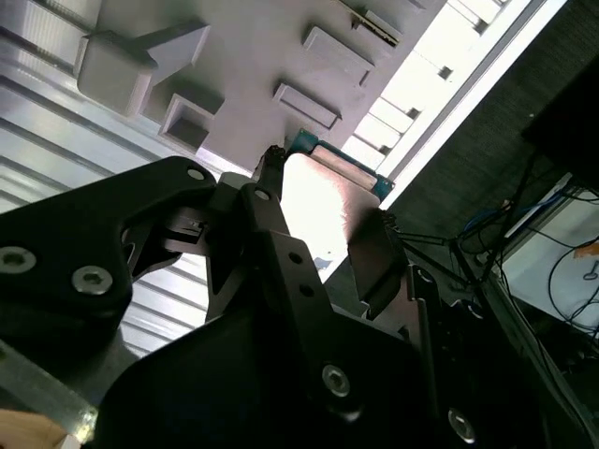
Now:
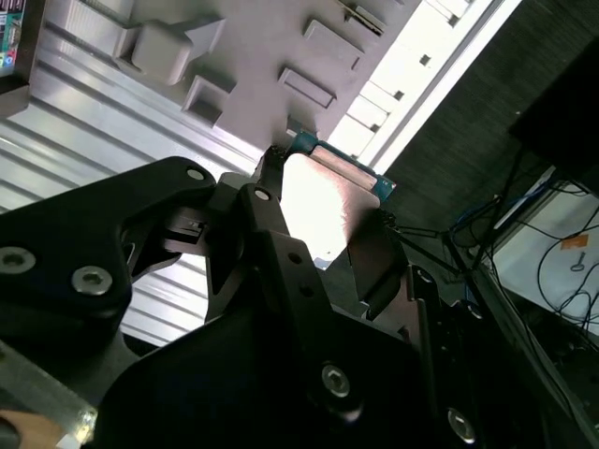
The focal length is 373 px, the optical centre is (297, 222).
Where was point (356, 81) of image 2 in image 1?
[364, 98]
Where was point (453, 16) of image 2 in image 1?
[481, 21]
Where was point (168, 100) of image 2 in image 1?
[147, 119]
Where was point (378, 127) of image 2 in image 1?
[390, 149]
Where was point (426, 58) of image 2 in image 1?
[447, 71]
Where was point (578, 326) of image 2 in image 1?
[590, 336]
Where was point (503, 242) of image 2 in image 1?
[513, 250]
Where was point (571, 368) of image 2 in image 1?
[580, 376]
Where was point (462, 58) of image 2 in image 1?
[490, 71]
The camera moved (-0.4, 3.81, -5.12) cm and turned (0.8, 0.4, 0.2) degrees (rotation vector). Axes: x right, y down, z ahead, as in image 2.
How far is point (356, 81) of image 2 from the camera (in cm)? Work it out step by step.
In image 1: (364, 98)
Lens distortion: small
With the camera's turn undone = (364, 98) rotated by (-0.8, -0.4, -0.2) degrees = (361, 104)
Disparity in y = 104 - 81 = 23 px
Pixels from centre = 104 - 222 = -118 px
Depth = (focal length * move down - pixels from centre * move ahead) / disparity = (373 * 3.81 - (-118) * (-5.12)) / 23 = (1421.13 - 604.16) / 23 = 816.97 / 23 = 35.5 cm
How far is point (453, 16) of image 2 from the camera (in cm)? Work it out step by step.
In image 1: (481, 21)
Lens distortion: small
With the camera's turn undone = (481, 21) rotated by (-0.8, -0.4, -0.2) degrees = (476, 28)
Disparity in x = 476 - 453 = 23 px
Pixels from centre = 476 - 297 = 179 px
Depth = (focal length * move right - pixels from centre * move ahead) / disparity = (373 * (-0.4) - 179 * (-5.12)) / 23 = (-149.2 - (-916.48)) / 23 = 767.28 / 23 = 33.4 cm
